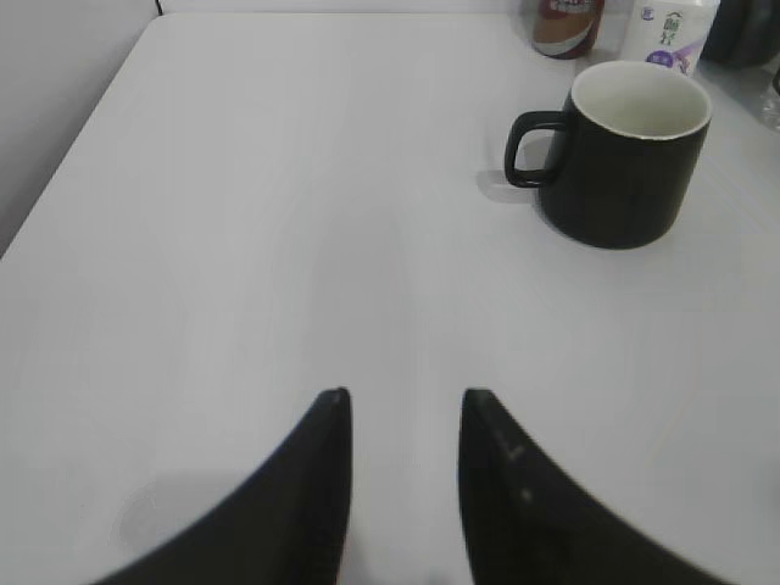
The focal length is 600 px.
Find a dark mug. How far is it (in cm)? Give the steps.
Pixel: (597, 151)
Edges: (570, 235), (635, 62)
Size in the image = sqrt((635 - 570)^2 + (235 - 62)^2) = 185 px
Physical size ≈ 11.4 cm
Depth = focal length * physical size / size in the image = 600 * 11.4 / 185 = 37.0 cm
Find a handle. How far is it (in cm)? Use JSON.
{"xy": [534, 121], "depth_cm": 38.1}
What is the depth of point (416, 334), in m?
0.346
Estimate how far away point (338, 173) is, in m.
0.445
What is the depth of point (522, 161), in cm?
45.2
